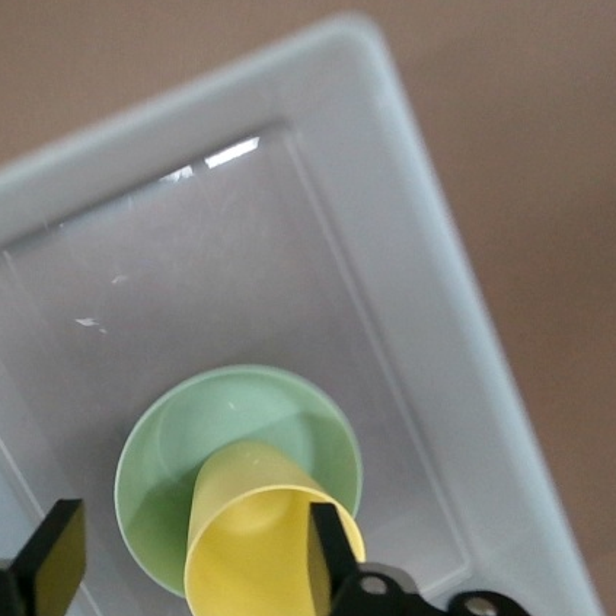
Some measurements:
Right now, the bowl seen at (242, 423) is 14.9 centimetres from the gripper tips.
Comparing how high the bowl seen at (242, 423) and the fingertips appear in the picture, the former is higher.
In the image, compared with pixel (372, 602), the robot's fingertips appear higher.
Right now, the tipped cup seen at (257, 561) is 14.3 centimetres from the gripper tips.
